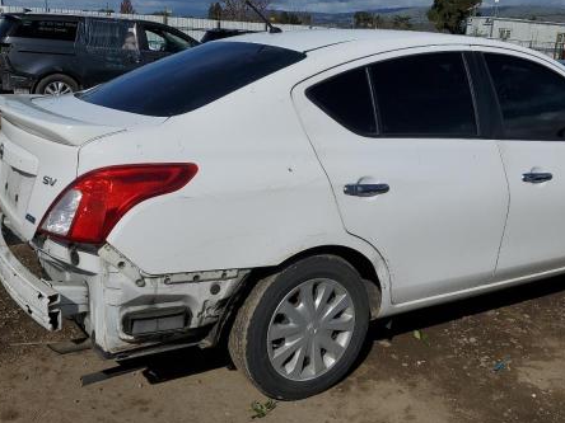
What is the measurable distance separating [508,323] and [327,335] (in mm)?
1592

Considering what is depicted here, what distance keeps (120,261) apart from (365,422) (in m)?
1.40

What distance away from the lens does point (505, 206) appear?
3.57 metres

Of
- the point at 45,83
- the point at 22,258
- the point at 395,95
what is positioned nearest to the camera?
the point at 395,95

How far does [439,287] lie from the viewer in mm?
3552

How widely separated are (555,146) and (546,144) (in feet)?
0.25

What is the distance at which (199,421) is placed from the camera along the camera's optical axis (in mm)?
3114

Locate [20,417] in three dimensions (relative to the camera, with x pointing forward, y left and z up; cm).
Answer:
(311, 119, -94)

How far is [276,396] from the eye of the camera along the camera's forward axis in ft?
10.6

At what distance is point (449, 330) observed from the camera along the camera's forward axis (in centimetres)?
409

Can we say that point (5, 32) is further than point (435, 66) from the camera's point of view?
Yes

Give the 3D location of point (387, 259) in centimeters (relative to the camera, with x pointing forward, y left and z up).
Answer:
(326, -52, -24)

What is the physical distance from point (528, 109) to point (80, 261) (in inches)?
102

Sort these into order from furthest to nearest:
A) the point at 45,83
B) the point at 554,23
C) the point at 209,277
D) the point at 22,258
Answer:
the point at 554,23 → the point at 45,83 → the point at 22,258 → the point at 209,277

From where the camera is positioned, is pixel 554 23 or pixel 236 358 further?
pixel 554 23

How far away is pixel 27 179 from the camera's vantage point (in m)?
3.05

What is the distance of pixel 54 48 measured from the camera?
11890mm

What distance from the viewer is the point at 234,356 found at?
122 inches

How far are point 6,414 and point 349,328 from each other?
163 cm

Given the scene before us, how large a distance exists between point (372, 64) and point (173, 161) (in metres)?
1.17

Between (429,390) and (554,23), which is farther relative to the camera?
(554,23)

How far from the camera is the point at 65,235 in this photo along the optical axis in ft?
8.81

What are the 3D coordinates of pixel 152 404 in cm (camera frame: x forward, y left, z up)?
(325, 62, -93)
